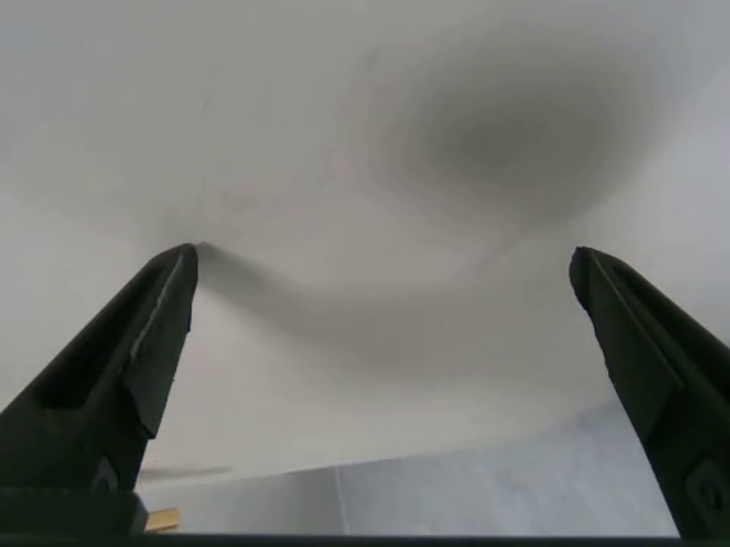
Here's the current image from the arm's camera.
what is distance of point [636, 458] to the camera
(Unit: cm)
Depth: 60.5 cm.
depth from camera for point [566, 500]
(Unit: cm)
It's roughly 65.6 cm from the lens.
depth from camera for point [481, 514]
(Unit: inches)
Point [481, 514] sits about 29.1 in away.
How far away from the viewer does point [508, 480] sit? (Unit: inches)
It's about 28.1 in away.
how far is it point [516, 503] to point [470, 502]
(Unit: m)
Roughly 0.076 m in a straight line.
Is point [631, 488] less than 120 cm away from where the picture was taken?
yes
